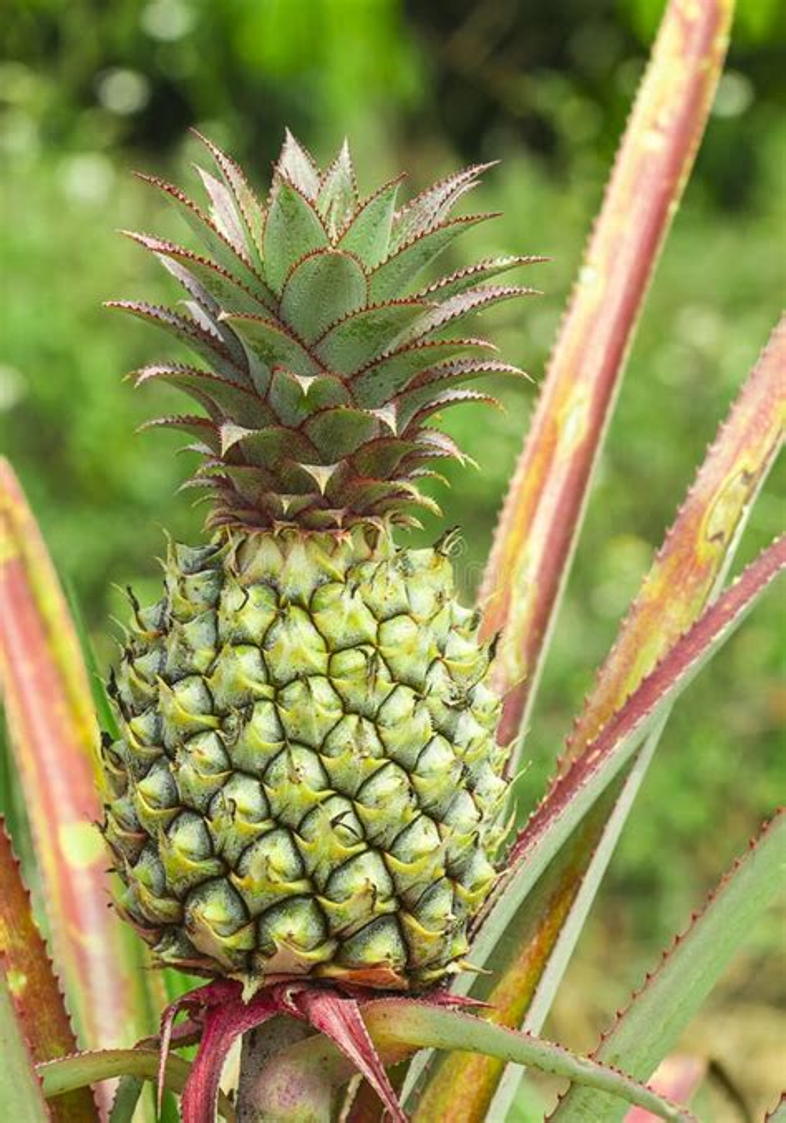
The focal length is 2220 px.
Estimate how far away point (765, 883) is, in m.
0.711
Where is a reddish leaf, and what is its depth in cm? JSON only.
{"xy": [350, 1040], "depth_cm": 68.7}
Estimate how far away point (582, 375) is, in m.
0.873
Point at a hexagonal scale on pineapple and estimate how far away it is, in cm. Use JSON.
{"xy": [269, 871], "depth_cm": 69.2}
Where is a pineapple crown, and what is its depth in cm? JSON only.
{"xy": [320, 339], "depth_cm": 71.2}
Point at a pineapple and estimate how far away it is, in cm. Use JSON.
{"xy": [309, 599], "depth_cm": 70.9}
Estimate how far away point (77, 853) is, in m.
0.851
